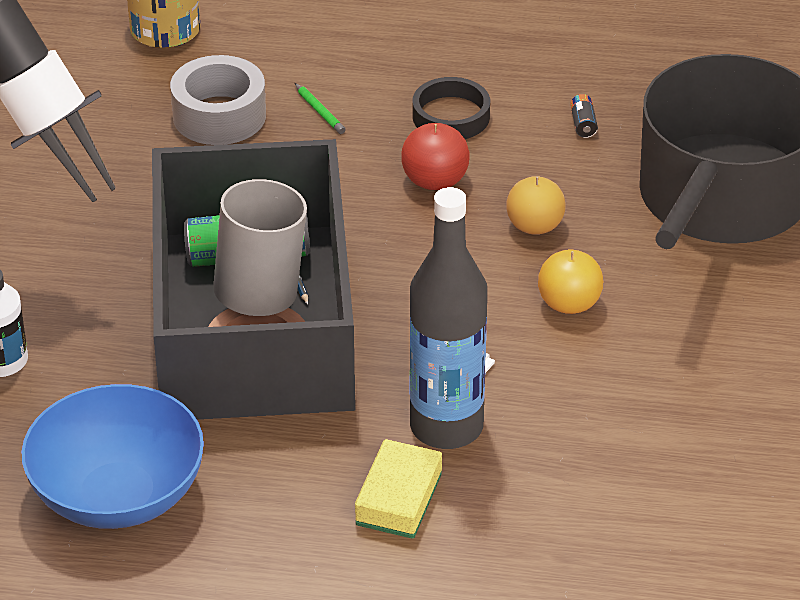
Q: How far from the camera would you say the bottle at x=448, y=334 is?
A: 8.0 feet
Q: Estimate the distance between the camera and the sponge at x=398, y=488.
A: 8.0 feet
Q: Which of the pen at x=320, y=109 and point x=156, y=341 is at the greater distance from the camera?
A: The pen at x=320, y=109
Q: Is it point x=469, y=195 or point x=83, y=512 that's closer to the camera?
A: Point x=83, y=512
